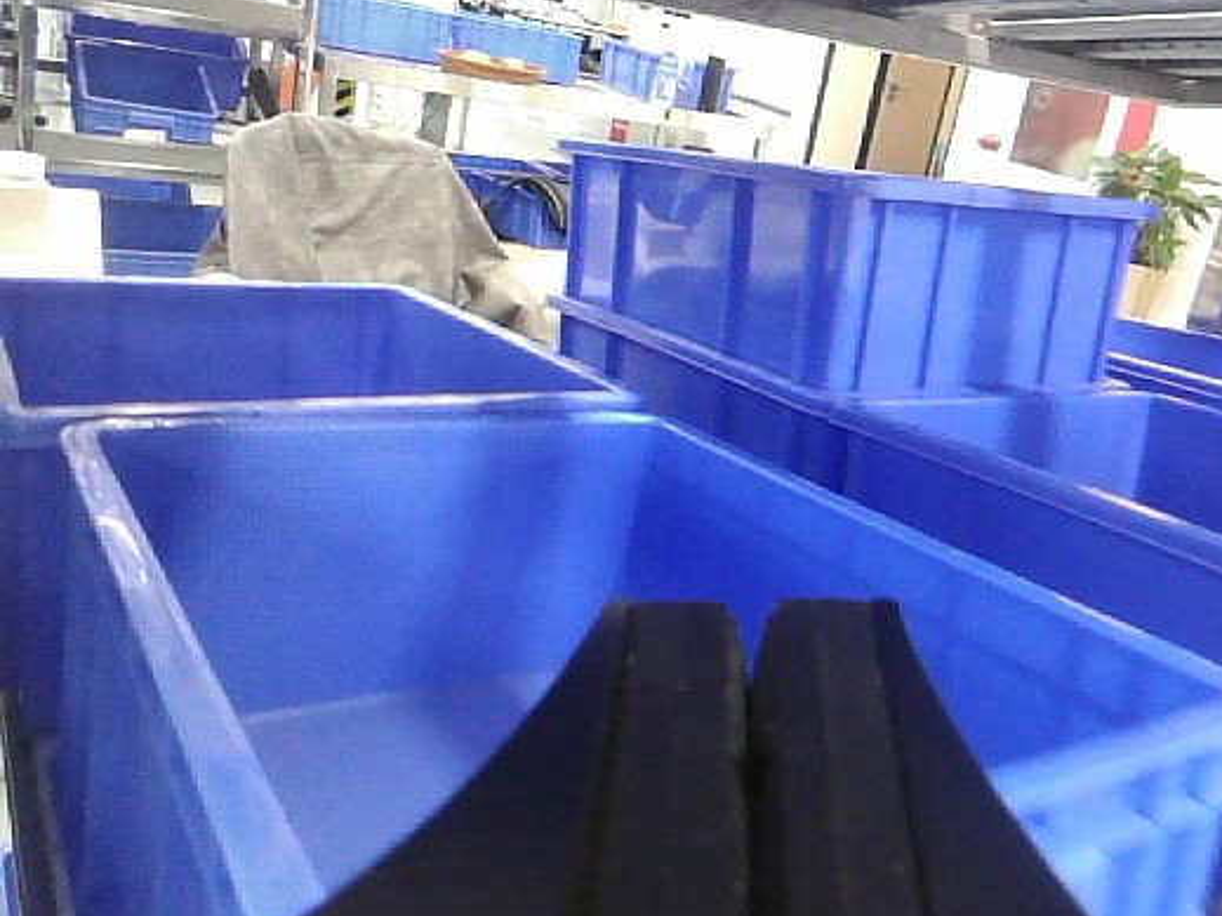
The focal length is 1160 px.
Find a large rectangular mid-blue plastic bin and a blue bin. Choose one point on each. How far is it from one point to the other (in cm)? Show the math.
Large rectangular mid-blue plastic bin: pixel (90, 349), depth ~ 93.4 cm
Blue bin: pixel (872, 283), depth ~ 83.3 cm
Offset across the image ~ 61.2 cm
Depth offset = 93.4 - 83.3 = 10.1 cm
Straight-line distance = sqrt(offset across the image**2 + depth offset**2) = sqrt(61.2**2 + 10.1**2) = 62.0 cm
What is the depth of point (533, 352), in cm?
81.0
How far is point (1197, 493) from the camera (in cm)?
96.2
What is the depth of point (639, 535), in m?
0.711
